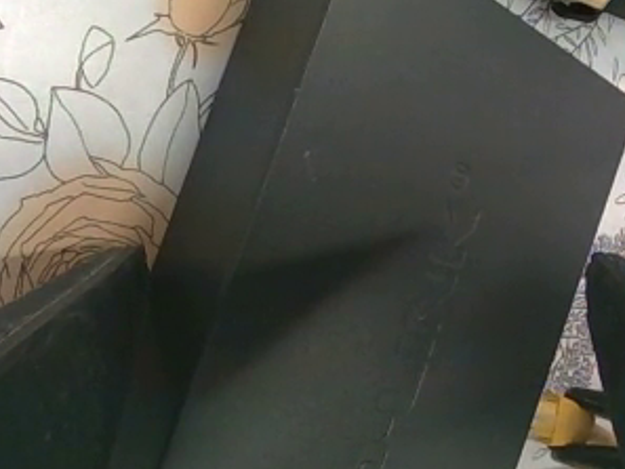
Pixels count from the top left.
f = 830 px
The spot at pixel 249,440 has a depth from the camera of 5.9 inches.
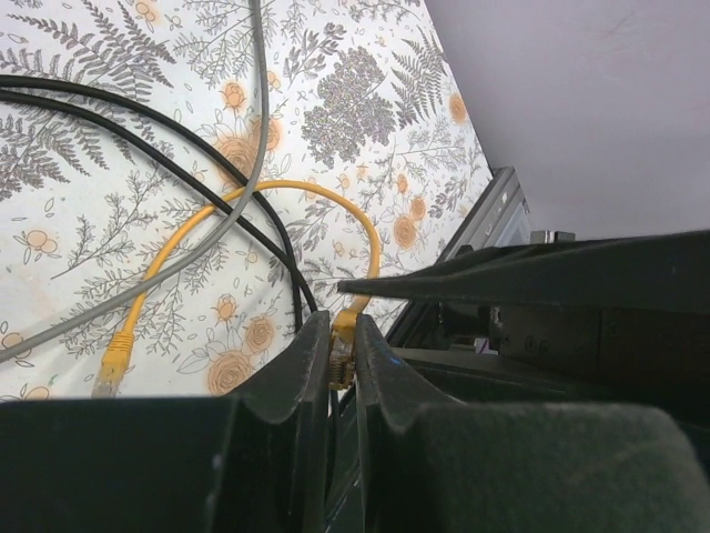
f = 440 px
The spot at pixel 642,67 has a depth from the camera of 20.2 inches.
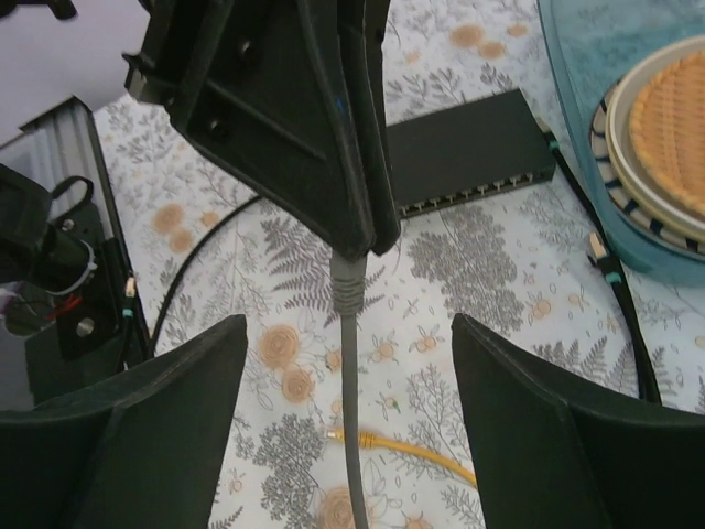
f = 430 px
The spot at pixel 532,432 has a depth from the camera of 3.2 inches.
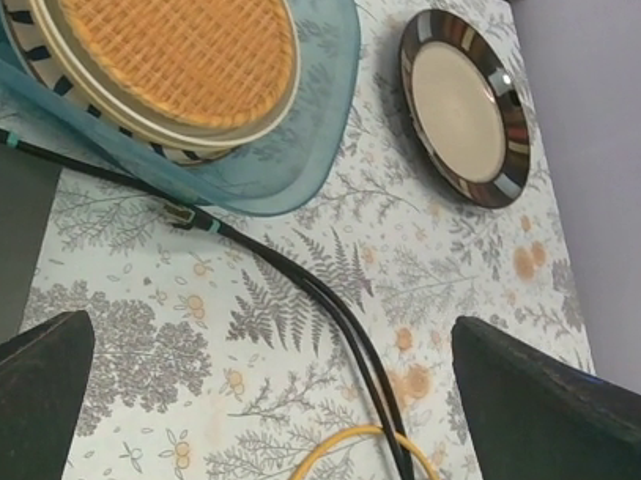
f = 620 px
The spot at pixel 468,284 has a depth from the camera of 25.0 inches.
